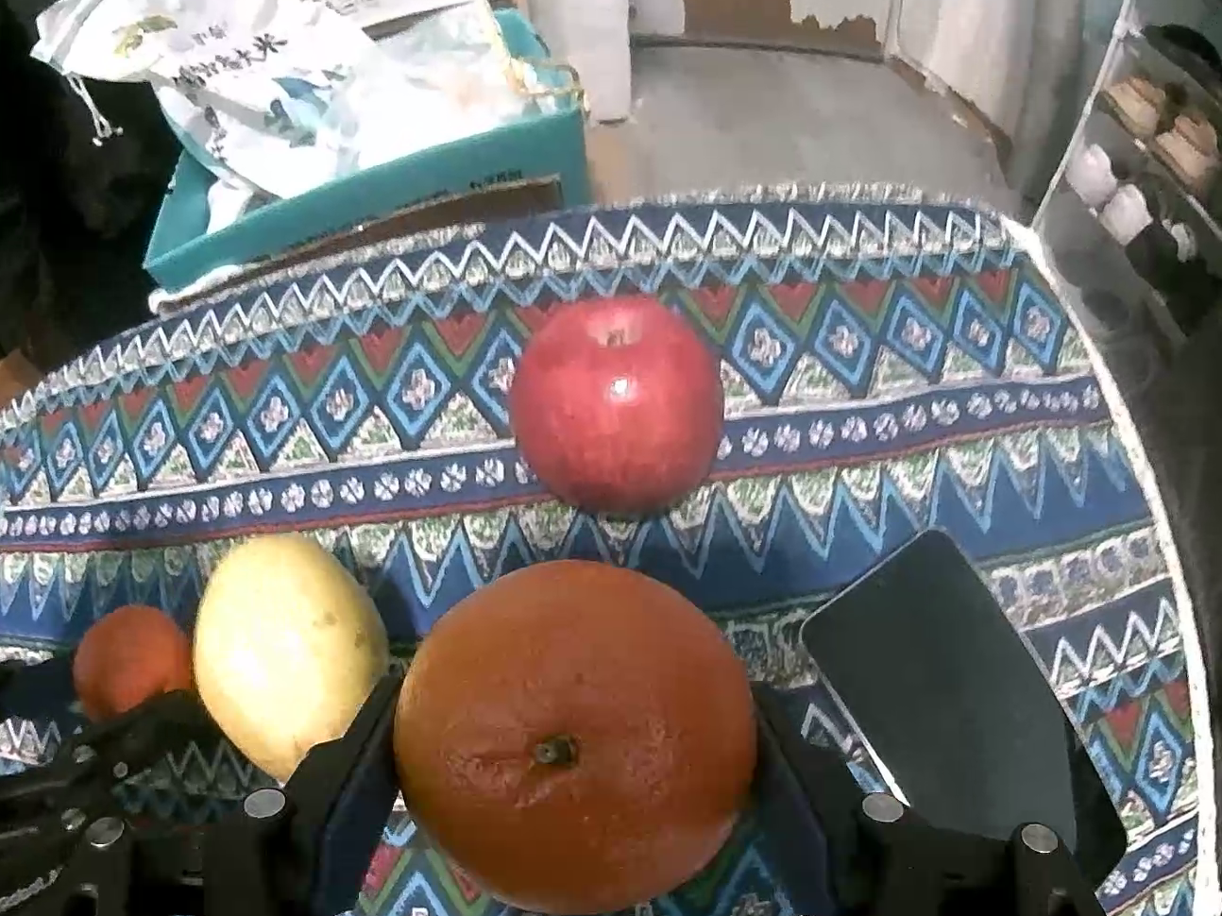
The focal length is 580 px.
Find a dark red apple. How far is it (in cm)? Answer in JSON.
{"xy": [615, 403], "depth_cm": 15.9}
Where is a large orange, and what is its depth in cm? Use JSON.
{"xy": [573, 740], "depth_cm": 8.4}
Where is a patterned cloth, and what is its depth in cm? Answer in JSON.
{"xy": [908, 378], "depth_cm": 20.8}
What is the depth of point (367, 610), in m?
0.163
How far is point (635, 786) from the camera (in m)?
0.083
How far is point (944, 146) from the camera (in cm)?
85.0
